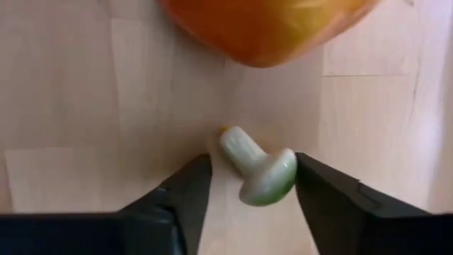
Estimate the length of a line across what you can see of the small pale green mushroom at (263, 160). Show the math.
Physical size ~ 2.3 cm
Endpoints: (239, 170), (292, 150)
Size in pixels = sqrt((292 - 239)**2 + (170 - 150)**2) = 57 px
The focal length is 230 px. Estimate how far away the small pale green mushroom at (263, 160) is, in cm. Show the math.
Depth = focal length * physical size / size in pixels = 230 * 2.3 / 57 = 9.3 cm
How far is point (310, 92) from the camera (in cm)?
10.8
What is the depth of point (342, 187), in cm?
7.1
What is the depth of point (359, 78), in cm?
11.1
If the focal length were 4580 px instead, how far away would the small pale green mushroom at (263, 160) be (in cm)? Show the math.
Depth = focal length * physical size / size in pixels = 4580 * 2.3 / 57 = 184.8 cm
